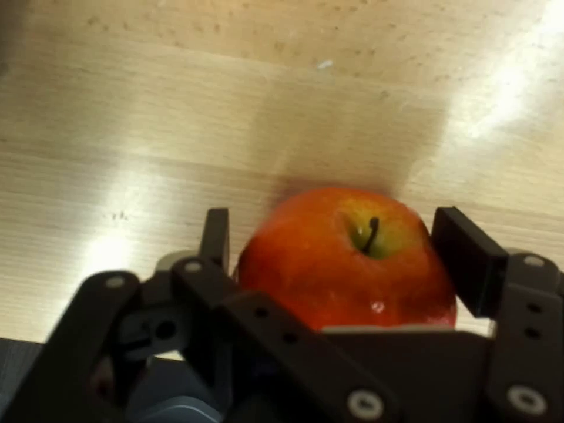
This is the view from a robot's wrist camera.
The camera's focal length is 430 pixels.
**Next: point [4, 395] or the apple at [342, 258], which is closer to the camera?**
apple at [342, 258]

**Which is nearer in depth, point [420, 37] or point [358, 154]?**
point [420, 37]

**Between the stem at [374, 228] and point [358, 154], what's the distance, in centimetres? Number only.**
3.8

**Is point [519, 372] more in the foreground than the stem at [374, 228]? True or false?**
true

**Between the apple at [342, 258] and point [498, 190], what's the distance, in centimetres? Number only.**
9.0

**Give the depth of point [181, 133] relative to the camera. Use centimetres. Number only.**
16.9

**Answer this for the image: point [212, 226] closer to the camera than point [498, 190]? True or false?**
true

